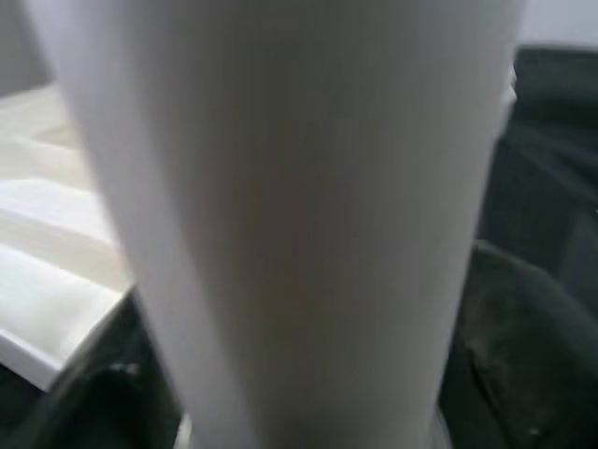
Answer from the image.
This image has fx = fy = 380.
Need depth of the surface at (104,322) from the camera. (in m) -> 0.065 m
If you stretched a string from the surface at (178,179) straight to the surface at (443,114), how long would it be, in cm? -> 4.3 cm
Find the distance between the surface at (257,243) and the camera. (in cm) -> 5.2 cm
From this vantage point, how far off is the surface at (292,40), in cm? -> 4.2 cm
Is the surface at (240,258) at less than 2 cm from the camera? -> No
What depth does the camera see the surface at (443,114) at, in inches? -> 2.4 in
